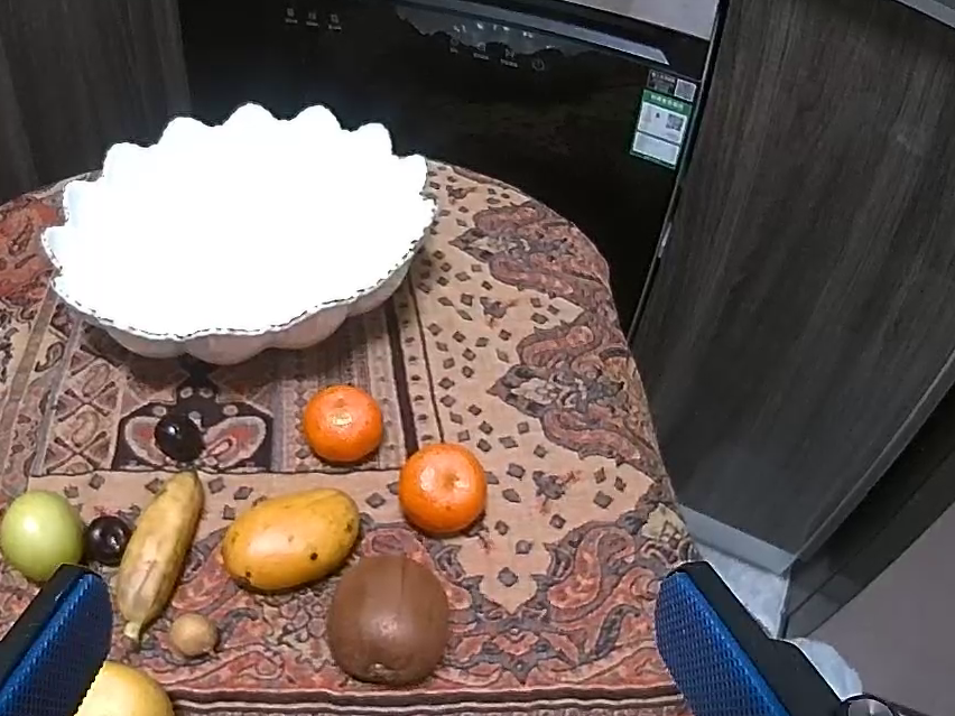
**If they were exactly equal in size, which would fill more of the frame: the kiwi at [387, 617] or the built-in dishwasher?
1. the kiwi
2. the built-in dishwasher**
1

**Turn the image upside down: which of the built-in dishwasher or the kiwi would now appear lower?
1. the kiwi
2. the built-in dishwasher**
2

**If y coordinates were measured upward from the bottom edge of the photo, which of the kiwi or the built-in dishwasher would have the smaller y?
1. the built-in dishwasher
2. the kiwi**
2

